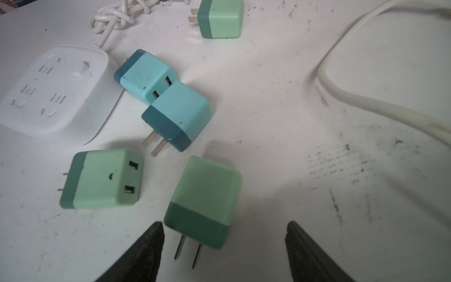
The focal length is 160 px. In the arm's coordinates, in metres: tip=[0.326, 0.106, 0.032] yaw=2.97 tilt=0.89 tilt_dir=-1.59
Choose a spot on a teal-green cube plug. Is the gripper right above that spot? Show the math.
Teal-green cube plug: pixel (105, 172)
Where the gripper would land: (223, 228)
Gap right in the image ≈ -0.087 m
Gap up in the image ≈ 0.035 m
Image right, in the arm's axes = (cos(yaw), sin(yaw)) = (cos(2.97), sin(2.97)) = (-0.985, 0.171)
Image up, in the arm's axes = (-sin(yaw), cos(yaw)) = (-0.171, -0.985)
Move = gap right × image right + gap up × image up = -0.087 × (-0.985, 0.171) + 0.035 × (-0.171, -0.985) = (0.080, -0.049) m
Goal = tip + move = (0.326, 0.106) + (0.080, -0.049) = (0.406, 0.057) m
Length of the move = √(0.080² + (-0.049)²) = 0.094 m
Lined up (within 0.02 m)? 0.094 ≥ 0.02, so no
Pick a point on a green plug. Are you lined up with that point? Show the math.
Green plug: pixel (219, 14)
Where the gripper would land: (223, 228)
Gap right in the image ≈ -0.002 m
Gap up in the image ≈ 0.184 m
Image right, in the arm's axes = (cos(yaw), sin(yaw)) = (cos(2.97), sin(2.97)) = (-0.985, 0.171)
Image up, in the arm's axes = (-sin(yaw), cos(yaw)) = (-0.171, -0.985)
Move = gap right × image right + gap up × image up = -0.002 × (-0.985, 0.171) + 0.184 × (-0.171, -0.985) = (-0.029, -0.182) m
Goal = tip + move = (0.326, 0.106) + (-0.029, -0.182) = (0.297, -0.076) m
Length of the move = √((-0.029)² + (-0.182)²) = 0.184 m
Lined up (within 0.02 m)? 0.184 ≥ 0.02, so no
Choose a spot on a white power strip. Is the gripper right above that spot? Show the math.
White power strip: pixel (58, 104)
Where the gripper would land: (223, 228)
Gap right in the image ≈ -0.148 m
Gap up in the image ≈ 0.093 m
Image right, in the arm's axes = (cos(yaw), sin(yaw)) = (cos(2.97), sin(2.97)) = (-0.985, 0.171)
Image up, in the arm's axes = (-sin(yaw), cos(yaw)) = (-0.171, -0.985)
Move = gap right × image right + gap up × image up = -0.148 × (-0.985, 0.171) + 0.093 × (-0.171, -0.985) = (0.130, -0.117) m
Goal = tip + move = (0.326, 0.106) + (0.130, -0.117) = (0.456, -0.011) m
Length of the move = √(0.130² + (-0.117)²) = 0.175 m
Lined up (within 0.02 m)? 0.175 ≥ 0.02, so no
